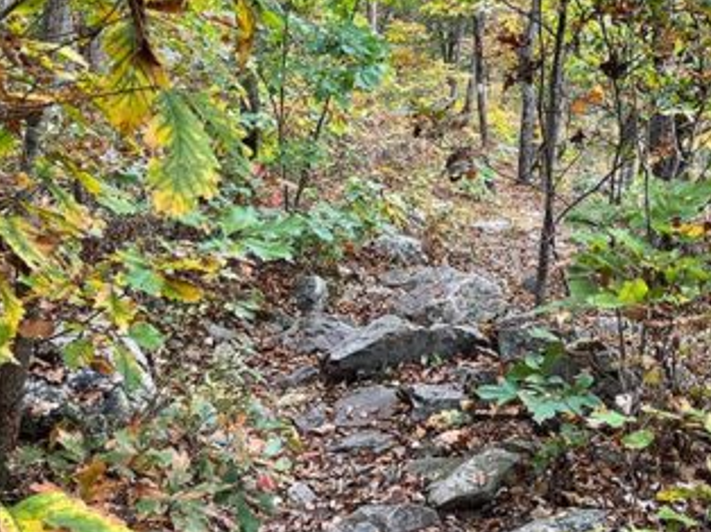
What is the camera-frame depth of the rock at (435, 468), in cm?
502.9
